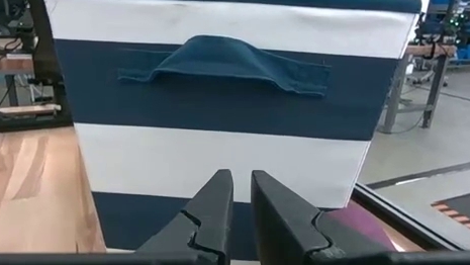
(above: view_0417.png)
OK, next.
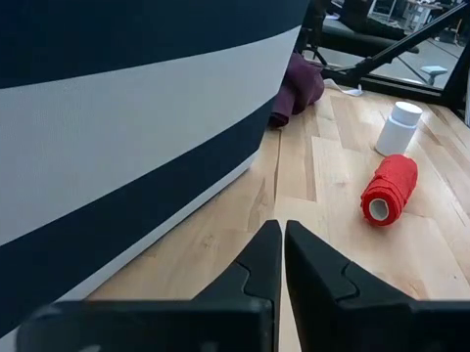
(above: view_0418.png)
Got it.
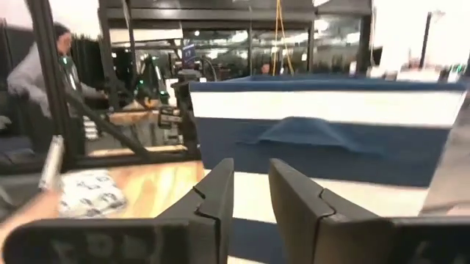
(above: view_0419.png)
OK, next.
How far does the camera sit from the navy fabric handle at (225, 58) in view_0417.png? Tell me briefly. Estimated at 21.1 centimetres.
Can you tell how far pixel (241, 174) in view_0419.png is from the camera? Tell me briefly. Estimated at 27.8 centimetres.
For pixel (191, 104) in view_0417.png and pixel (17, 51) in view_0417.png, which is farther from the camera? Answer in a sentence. I'd go with pixel (17, 51) in view_0417.png.
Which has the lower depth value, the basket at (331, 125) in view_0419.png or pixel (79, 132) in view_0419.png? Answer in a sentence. The basket at (331, 125) in view_0419.png is nearer.
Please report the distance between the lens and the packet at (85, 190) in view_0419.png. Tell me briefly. Close to 48.5 centimetres.
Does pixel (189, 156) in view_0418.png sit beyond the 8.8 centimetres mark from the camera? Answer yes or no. yes
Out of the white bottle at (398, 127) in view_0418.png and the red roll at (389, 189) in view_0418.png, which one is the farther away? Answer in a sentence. The white bottle is more distant.
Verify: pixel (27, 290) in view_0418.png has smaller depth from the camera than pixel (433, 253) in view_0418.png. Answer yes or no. yes
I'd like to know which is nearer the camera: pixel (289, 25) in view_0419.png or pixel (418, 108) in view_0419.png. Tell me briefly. pixel (418, 108) in view_0419.png
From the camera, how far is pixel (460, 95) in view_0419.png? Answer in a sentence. I'd estimate 20.6 centimetres.
